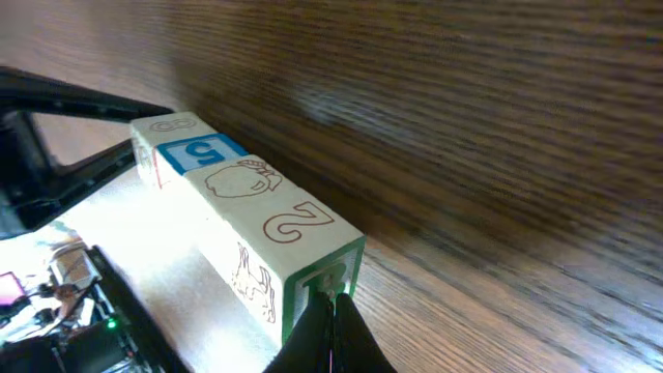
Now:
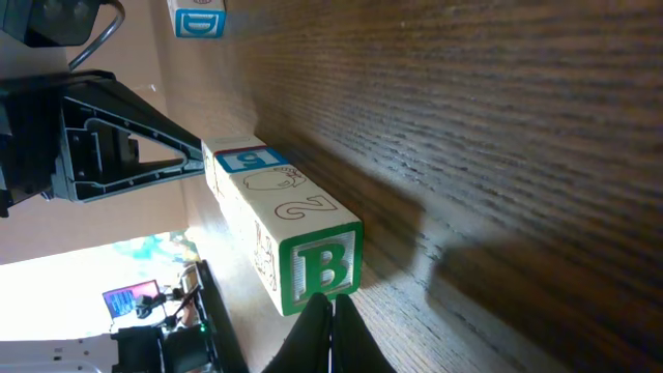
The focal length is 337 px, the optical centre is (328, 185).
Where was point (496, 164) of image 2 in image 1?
[571, 190]
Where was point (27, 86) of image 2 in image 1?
out of view
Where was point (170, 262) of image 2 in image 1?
[30, 248]
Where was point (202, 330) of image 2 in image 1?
[111, 325]
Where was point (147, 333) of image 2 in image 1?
[40, 345]
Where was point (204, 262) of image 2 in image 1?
[95, 248]
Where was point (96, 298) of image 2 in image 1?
out of view
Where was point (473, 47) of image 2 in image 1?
[562, 78]
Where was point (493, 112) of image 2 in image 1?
[576, 144]
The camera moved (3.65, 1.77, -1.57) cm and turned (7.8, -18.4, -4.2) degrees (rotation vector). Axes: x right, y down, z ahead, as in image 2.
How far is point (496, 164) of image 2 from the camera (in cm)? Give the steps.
In image 1: (571, 190)
Lens distortion: small
Without the rotation = (571, 190) rotated by (-7.8, 18.4, 4.2) degrees = (800, 278)
Parallax in x = 800 - 496 = 304 px
Pixels from centre = 800 - 328 = 472 px
Depth = (focal length * move right - pixels from centre * move ahead) / parallax = (337 * 3.65 - 472 * (-1.57)) / 304 = (1230.05 - (-741.04)) / 304 = 1971.09 / 304 = 6.5 cm
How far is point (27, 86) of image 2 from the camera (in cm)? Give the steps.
In image 1: out of view, so can't triangulate
Depth by eye ~ 16.9 cm
